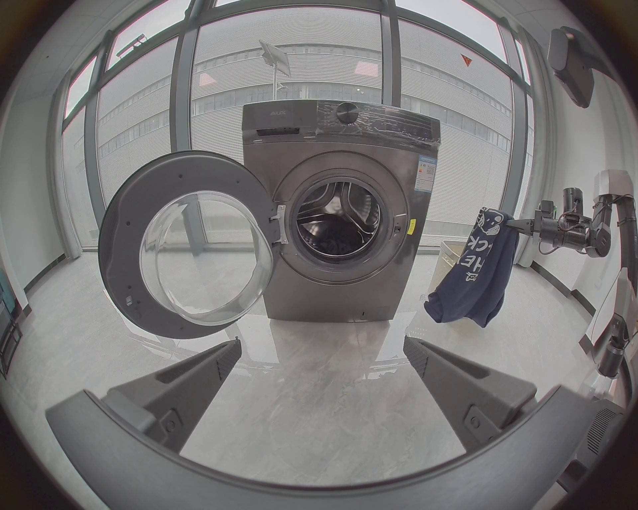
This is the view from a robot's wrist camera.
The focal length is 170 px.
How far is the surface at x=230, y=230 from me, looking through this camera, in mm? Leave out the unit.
356

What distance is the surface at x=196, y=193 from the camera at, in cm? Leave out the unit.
29.2

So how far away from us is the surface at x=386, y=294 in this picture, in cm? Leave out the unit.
67.8

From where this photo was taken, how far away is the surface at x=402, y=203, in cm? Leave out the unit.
50.5

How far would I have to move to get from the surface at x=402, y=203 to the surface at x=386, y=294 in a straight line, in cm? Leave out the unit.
37.2

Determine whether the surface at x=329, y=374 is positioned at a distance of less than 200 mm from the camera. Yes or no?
No

